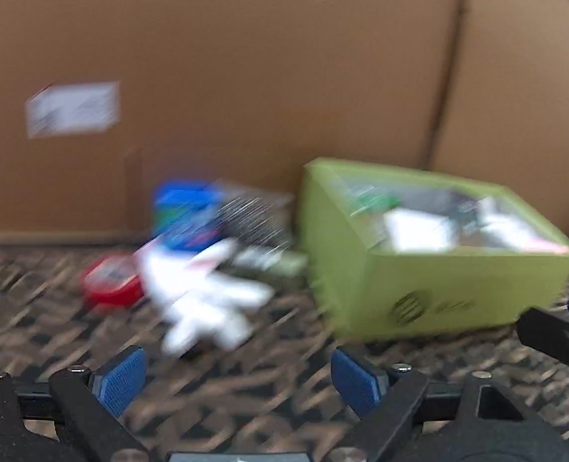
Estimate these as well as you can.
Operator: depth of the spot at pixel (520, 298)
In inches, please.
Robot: About 12.4 in.
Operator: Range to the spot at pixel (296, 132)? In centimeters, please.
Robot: It's about 35.6 cm away.
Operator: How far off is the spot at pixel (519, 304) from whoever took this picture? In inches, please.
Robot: Maybe 12.5 in.
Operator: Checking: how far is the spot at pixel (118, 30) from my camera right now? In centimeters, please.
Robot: It's 25.6 cm away.
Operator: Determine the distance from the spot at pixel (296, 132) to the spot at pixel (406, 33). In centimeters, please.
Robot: That's roughly 16.6 cm.
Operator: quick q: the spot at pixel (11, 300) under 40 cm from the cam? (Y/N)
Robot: Y
